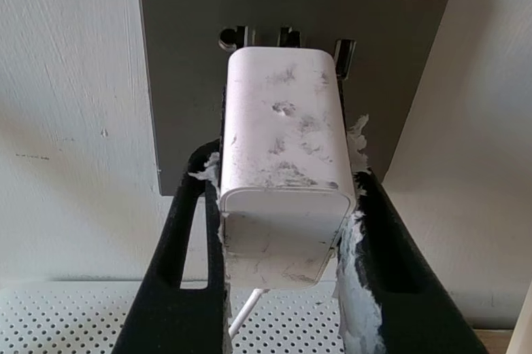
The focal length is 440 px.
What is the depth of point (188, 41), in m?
0.133
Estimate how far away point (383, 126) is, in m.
0.154
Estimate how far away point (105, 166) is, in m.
0.177
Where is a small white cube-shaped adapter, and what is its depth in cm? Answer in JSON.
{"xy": [286, 203], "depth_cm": 9.9}
